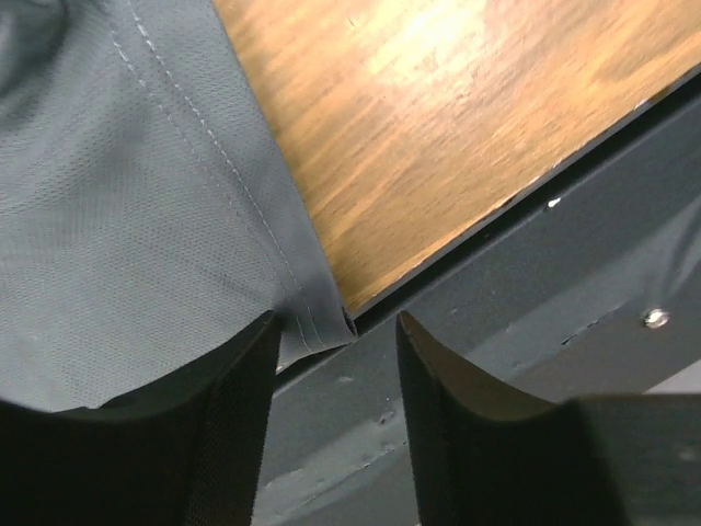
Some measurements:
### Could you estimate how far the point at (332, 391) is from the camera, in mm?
177 mm

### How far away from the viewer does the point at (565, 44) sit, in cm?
12.3 cm

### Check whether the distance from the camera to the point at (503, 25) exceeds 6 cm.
Yes

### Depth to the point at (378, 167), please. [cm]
13.2 cm

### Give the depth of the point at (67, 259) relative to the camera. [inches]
5.0 in

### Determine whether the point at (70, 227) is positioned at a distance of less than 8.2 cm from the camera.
No

